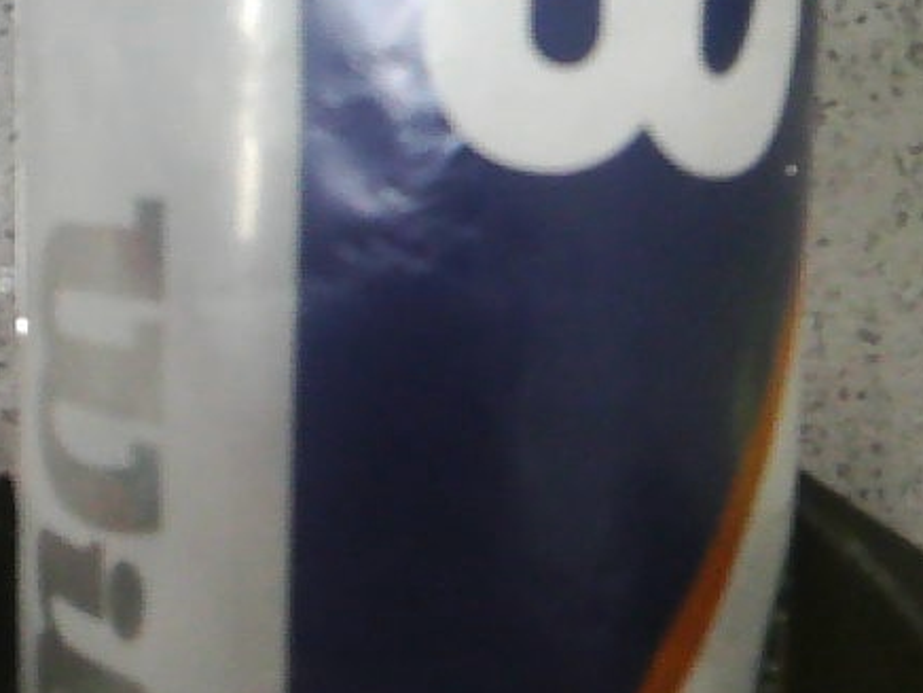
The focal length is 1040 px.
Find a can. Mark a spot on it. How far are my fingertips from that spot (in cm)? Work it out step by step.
Where the fingertips would meet: at (379, 539), depth ≈ 11.7 cm
Can: at (413, 64), depth ≈ 6.4 cm
Ahead = object depth - fingertip depth = 6.4 - 11.7 = -5.3 cm
Right of the fingertips ≈ 0.1 cm
Down from the fingertips ≈ -4.4 cm
Straight-line distance = √(ahead² + right² + down²) = √((-5.3)² + 0.1² + (-4.4)²) = 6.9 cm
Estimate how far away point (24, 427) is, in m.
0.084
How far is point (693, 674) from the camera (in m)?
0.075
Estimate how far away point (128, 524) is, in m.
0.073
